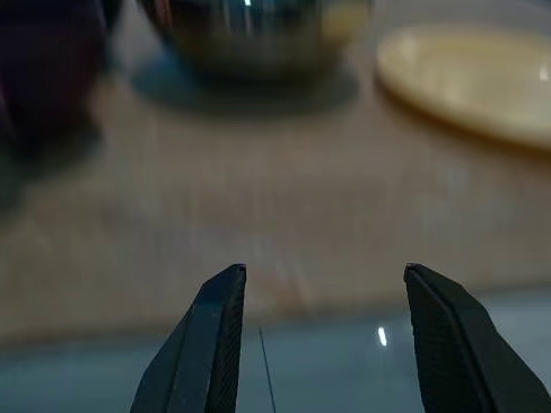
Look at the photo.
> What's the range from the camera to the spot at pixel (x=211, y=358)?
7.1 centimeters
> Determine whether the spot at pixel (x=538, y=412) is positioned farther from the camera than the spot at pixel (x=440, y=79). Return a boolean.
false
> which of the spot at pixel (x=29, y=139) and the spot at pixel (x=422, y=62) does the camera see from farther away
the spot at pixel (x=422, y=62)
> is the spot at pixel (x=334, y=106) closer than 50 centimeters to the camera
Return a boolean.
true
> What depth does the camera see the spot at pixel (x=359, y=283) at?
20.7 centimeters
> From the spot at pixel (x=440, y=79), how far is the spot at pixel (x=211, y=358)?
34.3 centimeters
> need distance the spot at pixel (x=422, y=62) to the spot at pixel (x=29, y=139)
29.4 centimeters
